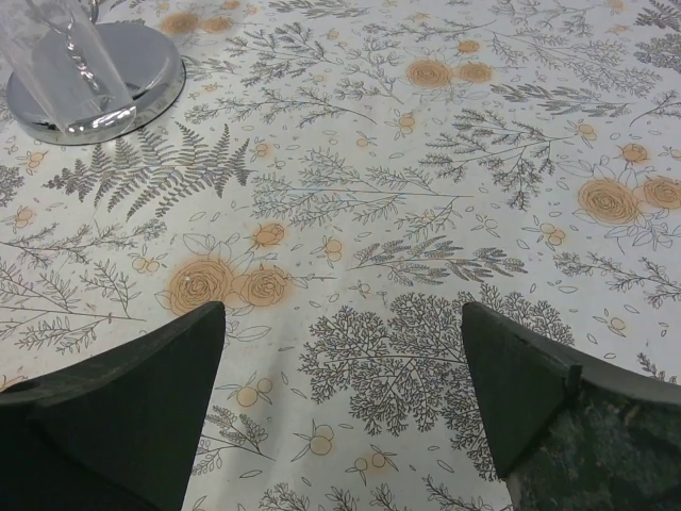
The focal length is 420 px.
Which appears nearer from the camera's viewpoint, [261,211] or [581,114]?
[261,211]

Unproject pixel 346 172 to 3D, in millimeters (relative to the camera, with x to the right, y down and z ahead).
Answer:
(2, -65, 309)

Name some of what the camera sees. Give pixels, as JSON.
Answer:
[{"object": "wine glass bowl", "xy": [59, 59]}]

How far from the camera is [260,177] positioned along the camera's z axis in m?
0.310

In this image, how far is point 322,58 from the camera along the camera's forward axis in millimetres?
383

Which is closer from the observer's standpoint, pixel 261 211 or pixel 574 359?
pixel 574 359

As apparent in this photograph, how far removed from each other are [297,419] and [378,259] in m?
0.109

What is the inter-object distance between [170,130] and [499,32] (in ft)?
1.037

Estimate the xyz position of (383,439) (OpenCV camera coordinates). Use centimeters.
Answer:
(2.0, 9.2, 21.4)

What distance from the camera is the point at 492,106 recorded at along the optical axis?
340 mm

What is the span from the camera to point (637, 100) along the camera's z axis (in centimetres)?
33.7

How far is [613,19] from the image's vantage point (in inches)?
15.61

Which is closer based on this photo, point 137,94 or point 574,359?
point 574,359

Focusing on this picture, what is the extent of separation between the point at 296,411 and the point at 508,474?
135 millimetres

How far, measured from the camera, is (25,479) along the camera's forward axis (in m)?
0.061

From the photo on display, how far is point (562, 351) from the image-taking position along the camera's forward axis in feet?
0.323

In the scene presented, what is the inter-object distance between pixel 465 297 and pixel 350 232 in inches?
3.36

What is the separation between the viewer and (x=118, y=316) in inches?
10.05
